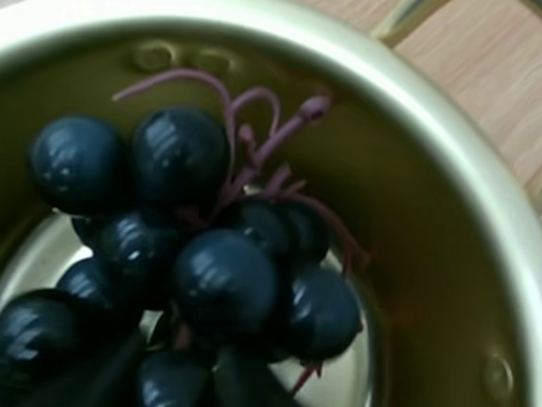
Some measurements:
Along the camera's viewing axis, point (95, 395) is 3.2 inches out.
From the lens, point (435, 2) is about 4.7 inches away.
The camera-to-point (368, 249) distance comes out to 6.2 inches.
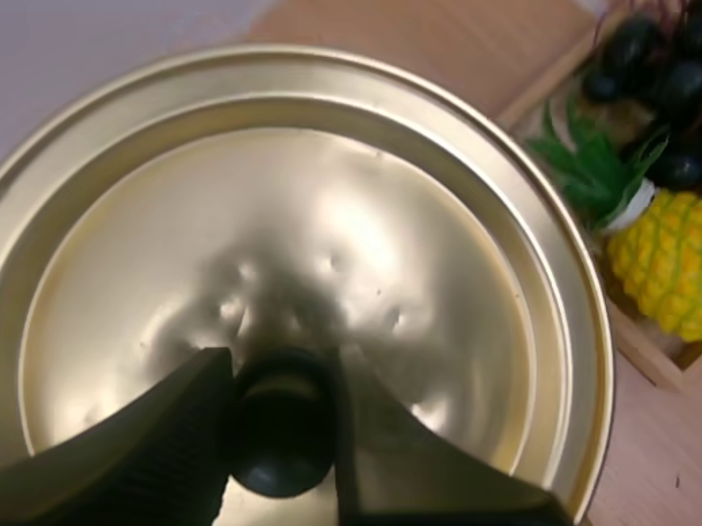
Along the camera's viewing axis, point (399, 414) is 3.4 inches out.
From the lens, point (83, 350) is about 5.7 inches away.
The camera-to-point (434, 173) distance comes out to 5.8 inches.
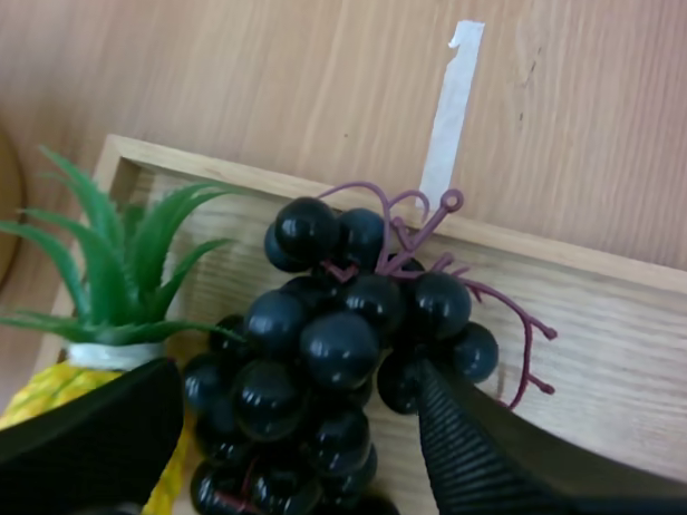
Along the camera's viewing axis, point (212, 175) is 6.6 inches out.
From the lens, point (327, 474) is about 4.6 inches away.
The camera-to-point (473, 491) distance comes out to 3.0 inches.
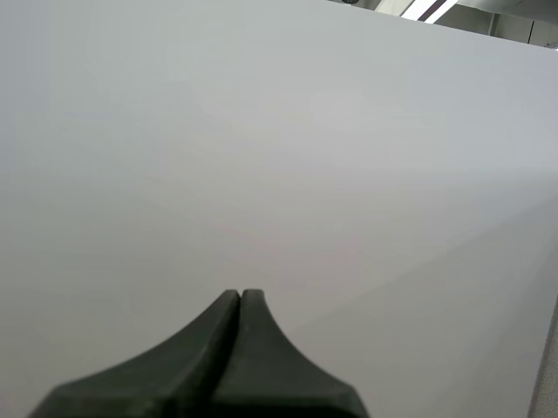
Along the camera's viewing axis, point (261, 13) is 15.7 inches out.
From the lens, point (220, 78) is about 15.9 inches away.
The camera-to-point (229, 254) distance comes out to 16.8 inches.
